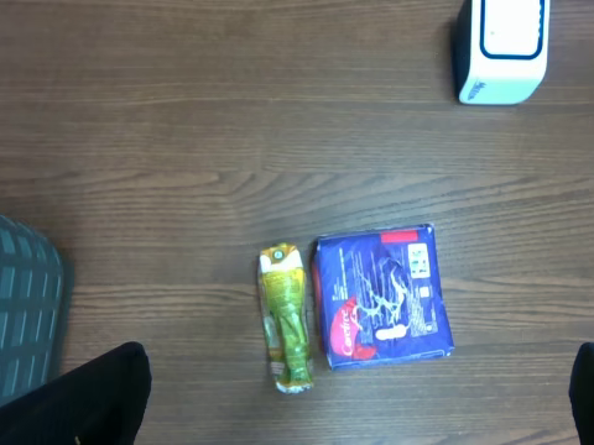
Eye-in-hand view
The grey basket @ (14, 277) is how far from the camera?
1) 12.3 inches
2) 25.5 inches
1)

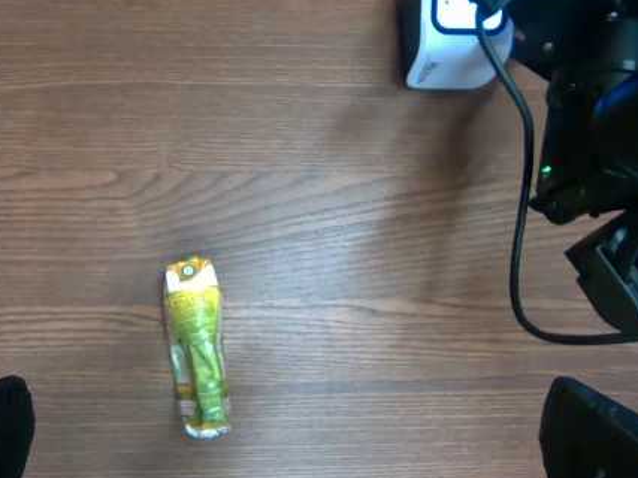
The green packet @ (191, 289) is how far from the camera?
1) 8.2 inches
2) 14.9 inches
2)

